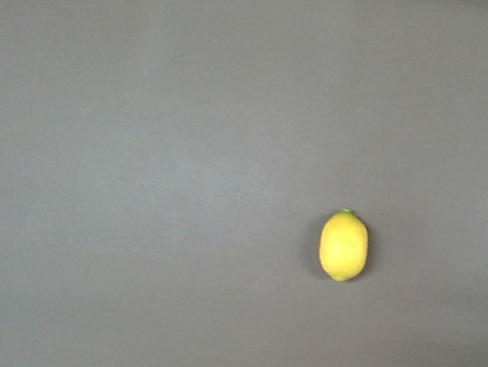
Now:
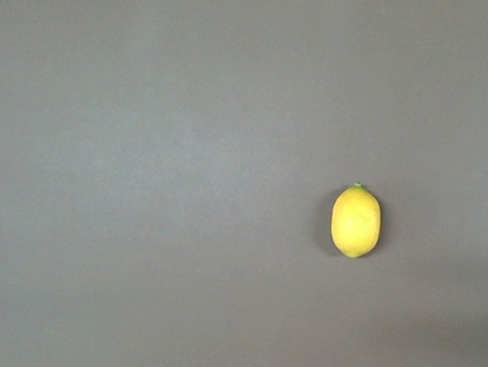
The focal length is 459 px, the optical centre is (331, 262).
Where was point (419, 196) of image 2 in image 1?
[406, 223]
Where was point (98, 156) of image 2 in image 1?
[97, 175]
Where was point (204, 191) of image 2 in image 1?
[198, 212]
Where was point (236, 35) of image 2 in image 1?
[234, 64]
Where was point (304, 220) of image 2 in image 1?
[294, 242]
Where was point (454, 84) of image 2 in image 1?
[443, 116]
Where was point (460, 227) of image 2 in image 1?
[446, 254]
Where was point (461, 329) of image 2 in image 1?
[446, 355]
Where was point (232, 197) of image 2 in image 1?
[225, 218]
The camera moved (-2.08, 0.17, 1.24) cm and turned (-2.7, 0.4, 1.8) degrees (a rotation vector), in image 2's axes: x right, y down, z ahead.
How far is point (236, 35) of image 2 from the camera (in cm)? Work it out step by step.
Match in image 1: (234, 64)
Lens distortion: small
Without the rotation = (234, 64) rotated by (2.7, -0.4, -1.8) degrees = (222, 41)
Disparity in x = 222 - 236 = -14 px
Pixels from centre = 222 - 331 = -109 px
Depth = (focal length * move right - pixels from centre * move ahead) / disparity = (459 * (-2.08) - (-109) * 1.24) / (-14) = (-954.72 - (-135.16)) / (-14) = -819.56 / (-14) = 58.5 cm
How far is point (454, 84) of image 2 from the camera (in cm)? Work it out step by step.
Match in image 1: (443, 116)
Lens distortion: small
Without the rotation = (443, 116) rotated by (2.7, -0.4, -1.8) degrees = (436, 89)
Disparity in x = 436 - 454 = -18 px
Pixels from centre = 436 - 331 = 105 px
Depth = (focal length * move right - pixels from centre * move ahead) / disparity = (459 * (-2.08) - 105 * 1.24) / (-18) = (-954.72 - 130.2) / (-18) = -1084.92 / (-18) = 60.3 cm
